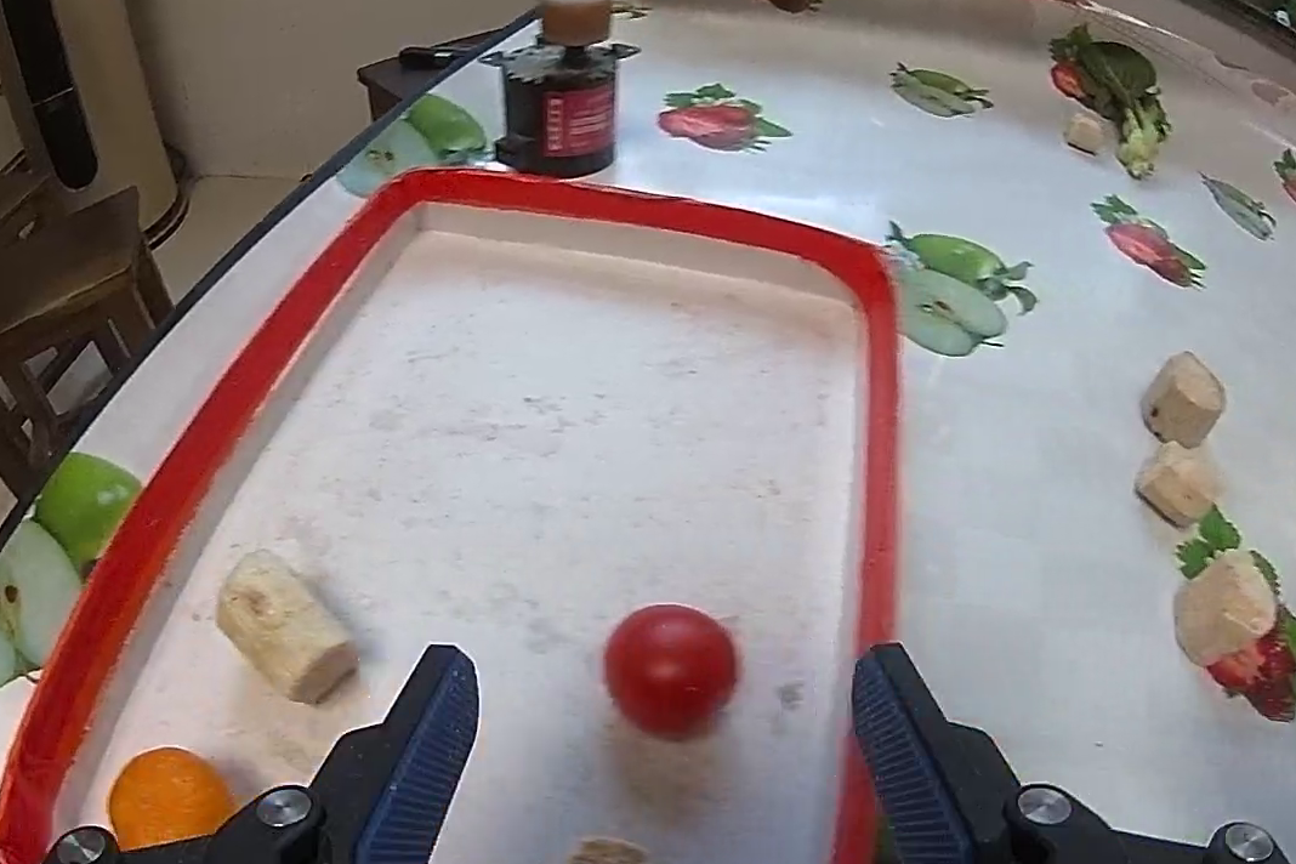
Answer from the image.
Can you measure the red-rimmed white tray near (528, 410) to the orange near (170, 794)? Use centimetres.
about 16.3 centimetres
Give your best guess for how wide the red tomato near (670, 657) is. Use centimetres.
about 3.1 centimetres
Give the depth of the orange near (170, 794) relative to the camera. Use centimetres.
about 13.1 centimetres
